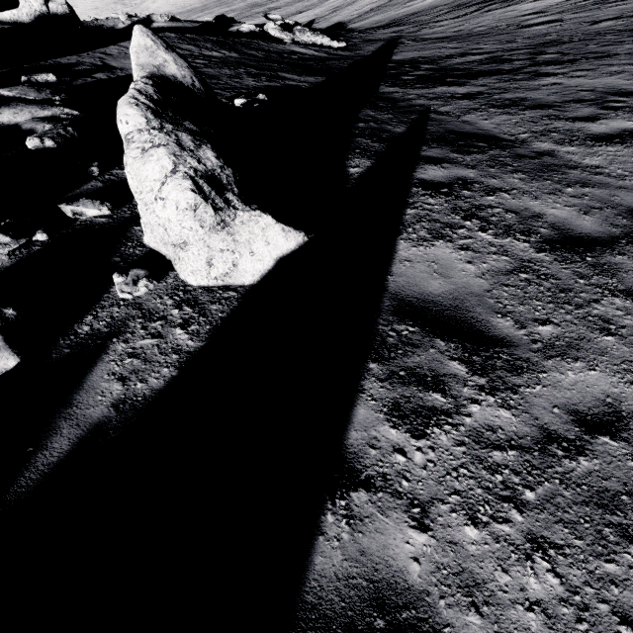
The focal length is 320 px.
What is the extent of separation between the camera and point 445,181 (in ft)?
17.9

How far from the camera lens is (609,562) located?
212cm

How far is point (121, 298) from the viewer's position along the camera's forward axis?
12.1ft

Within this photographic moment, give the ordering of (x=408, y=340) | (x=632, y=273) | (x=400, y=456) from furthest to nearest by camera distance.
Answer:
(x=632, y=273) > (x=408, y=340) > (x=400, y=456)

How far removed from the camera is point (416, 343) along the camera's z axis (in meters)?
3.33

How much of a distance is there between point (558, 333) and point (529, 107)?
7.58 meters

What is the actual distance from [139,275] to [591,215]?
6.42m

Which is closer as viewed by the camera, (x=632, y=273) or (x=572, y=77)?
(x=632, y=273)

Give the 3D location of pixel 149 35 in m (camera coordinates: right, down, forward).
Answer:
(-2.03, -3.42, 3.85)

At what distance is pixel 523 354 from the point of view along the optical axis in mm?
3172

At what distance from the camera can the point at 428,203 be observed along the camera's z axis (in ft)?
16.6

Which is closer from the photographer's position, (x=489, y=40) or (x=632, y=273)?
(x=632, y=273)

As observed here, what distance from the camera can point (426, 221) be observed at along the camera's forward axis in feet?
15.6

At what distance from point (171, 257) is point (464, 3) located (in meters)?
33.1

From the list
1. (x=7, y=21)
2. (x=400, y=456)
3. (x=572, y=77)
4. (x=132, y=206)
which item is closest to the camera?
(x=400, y=456)

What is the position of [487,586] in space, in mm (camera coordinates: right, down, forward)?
(1118, 1766, 2074)

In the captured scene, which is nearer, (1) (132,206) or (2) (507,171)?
(1) (132,206)

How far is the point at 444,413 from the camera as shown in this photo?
9.26ft

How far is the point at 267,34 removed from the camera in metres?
21.3

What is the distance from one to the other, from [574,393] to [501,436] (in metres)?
0.87

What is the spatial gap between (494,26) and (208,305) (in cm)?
2258

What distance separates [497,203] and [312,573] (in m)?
5.37

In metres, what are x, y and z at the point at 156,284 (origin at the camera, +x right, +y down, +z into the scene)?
(-1.95, -0.39, 3.86)
